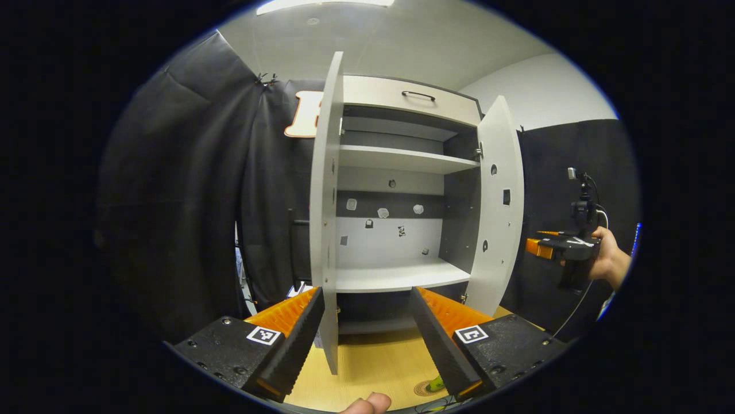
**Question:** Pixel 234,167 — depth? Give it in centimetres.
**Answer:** 58.9 cm

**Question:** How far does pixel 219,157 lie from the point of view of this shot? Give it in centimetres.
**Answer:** 48.7 cm

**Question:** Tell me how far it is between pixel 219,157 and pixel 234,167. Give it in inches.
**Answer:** 4.1 in

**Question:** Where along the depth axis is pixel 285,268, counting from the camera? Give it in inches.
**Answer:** 30.7 in

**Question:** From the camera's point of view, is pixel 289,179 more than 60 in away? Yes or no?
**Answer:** No

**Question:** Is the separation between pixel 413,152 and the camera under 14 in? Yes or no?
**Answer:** No

